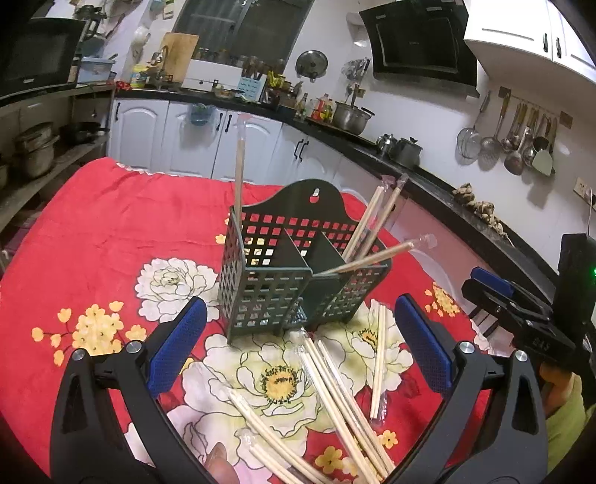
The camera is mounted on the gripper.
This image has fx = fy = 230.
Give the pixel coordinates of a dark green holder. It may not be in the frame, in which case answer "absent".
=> column 283, row 283
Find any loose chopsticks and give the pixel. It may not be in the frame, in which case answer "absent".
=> column 334, row 409
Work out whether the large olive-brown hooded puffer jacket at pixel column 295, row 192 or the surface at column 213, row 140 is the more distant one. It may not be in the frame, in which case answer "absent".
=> absent
